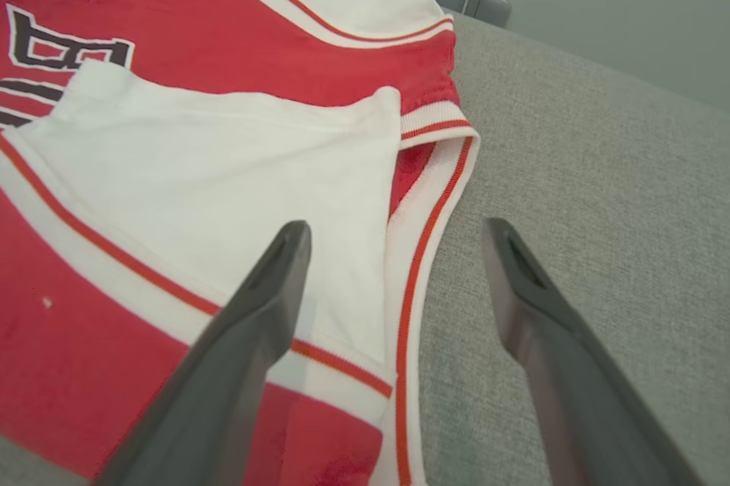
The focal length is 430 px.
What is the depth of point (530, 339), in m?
0.079
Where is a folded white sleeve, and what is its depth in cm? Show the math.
Location: (215, 173)
Edge pixels: (66, 197), (385, 225)
Apparent size = √((385 - 66)² + (225 - 197)²) = 320 px
Real size ≈ 11.0 cm
Depth = focal length · real size / apparent size = 430 · 11.0 / 320 = 14.8 cm
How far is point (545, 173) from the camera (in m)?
0.213
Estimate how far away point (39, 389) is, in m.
0.117
